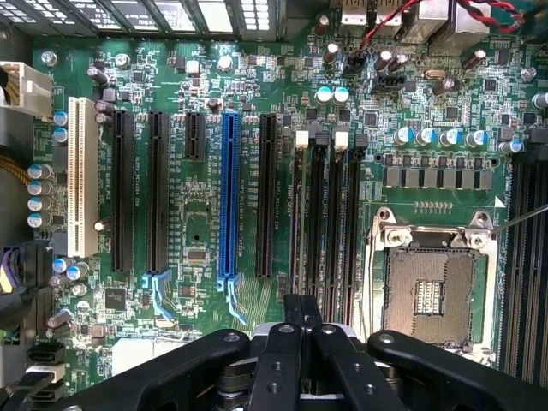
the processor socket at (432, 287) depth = 19.3 centimeters
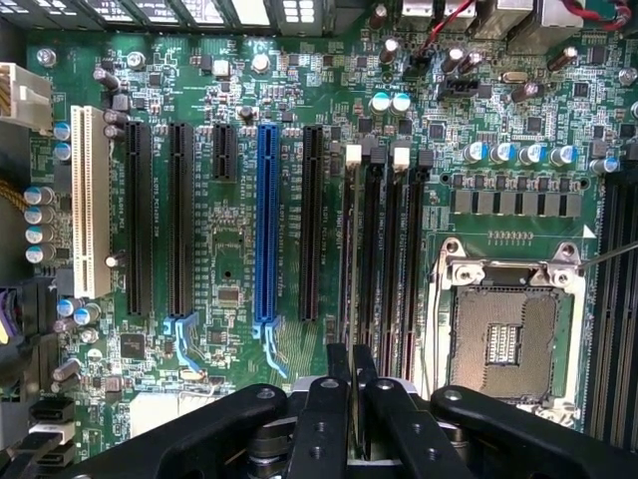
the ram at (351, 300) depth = 18.8 centimeters
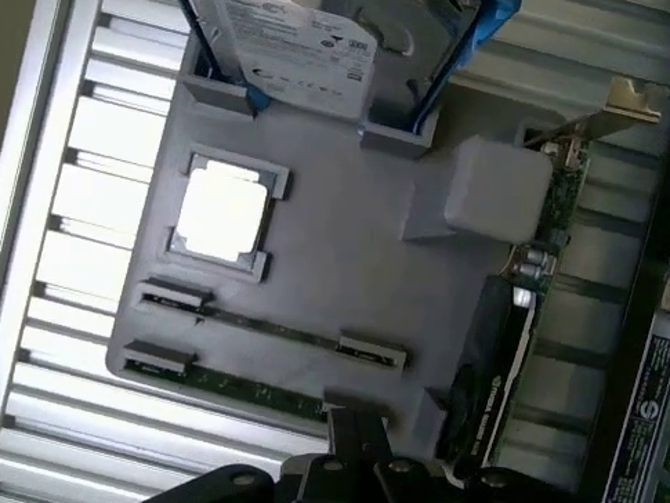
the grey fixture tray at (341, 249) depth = 30.4 centimeters
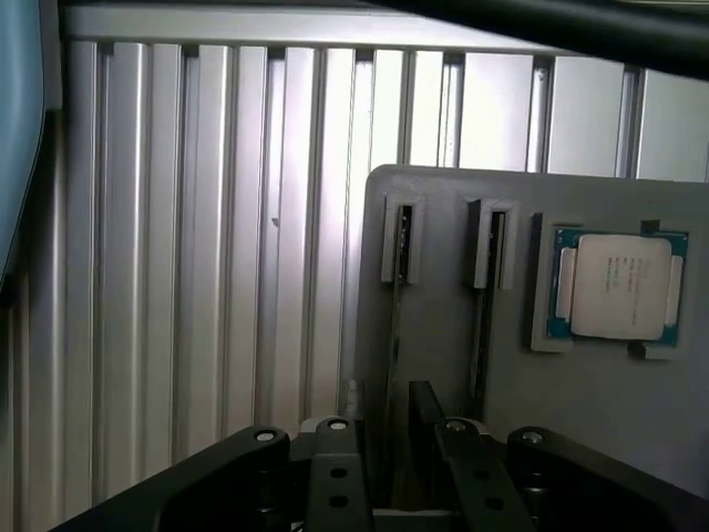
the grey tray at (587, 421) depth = 19.2 centimeters
